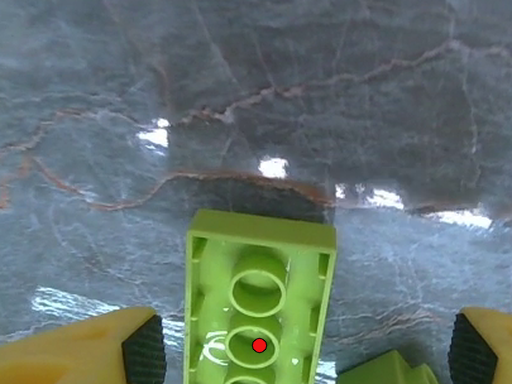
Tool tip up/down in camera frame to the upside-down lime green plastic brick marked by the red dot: down
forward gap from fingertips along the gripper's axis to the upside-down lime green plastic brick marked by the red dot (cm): 1.7
